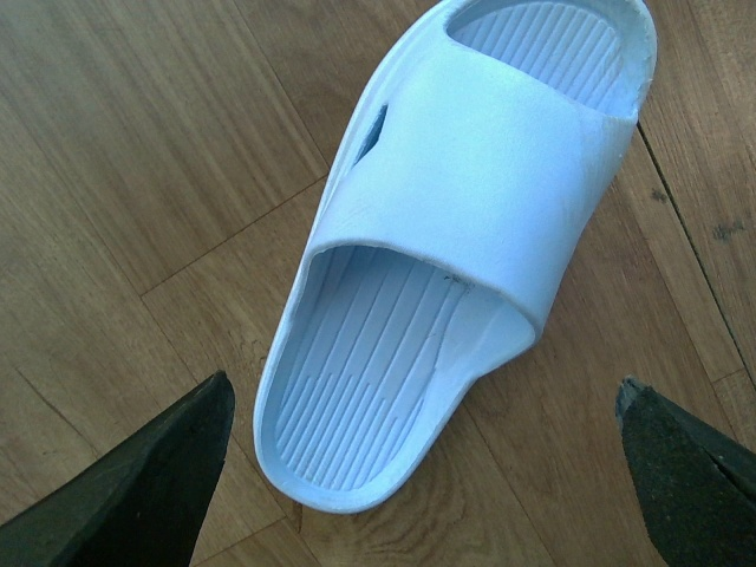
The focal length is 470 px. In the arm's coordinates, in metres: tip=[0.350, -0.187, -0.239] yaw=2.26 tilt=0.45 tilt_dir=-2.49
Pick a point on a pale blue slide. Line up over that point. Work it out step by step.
Pale blue slide: pixel (487, 138)
Where the gripper would land: (391, 321)
Offset right in the image ~ 0.027 m
Offset up in the image ~ 0.066 m
Image right, in the arm's axes = (cos(yaw), sin(yaw)) = (cos(2.26), sin(2.26)) = (-0.636, 0.772)
Image up, in the arm's axes = (-sin(yaw), cos(yaw)) = (-0.772, -0.636)
Move = offset right * image right + offset up * image up = 0.027 * (-0.636, 0.772) + 0.066 * (-0.772, -0.636) = (-0.068, -0.021) m
New position = tip + move = (0.350, -0.187) + (-0.068, -0.021) = (0.282, -0.208) m
Length of the move = sqrt((-0.068)**2 + (-0.021)**2) = 0.071 m
Lined up already (within 0.02 m)? 0.071 >= 0.02, so no
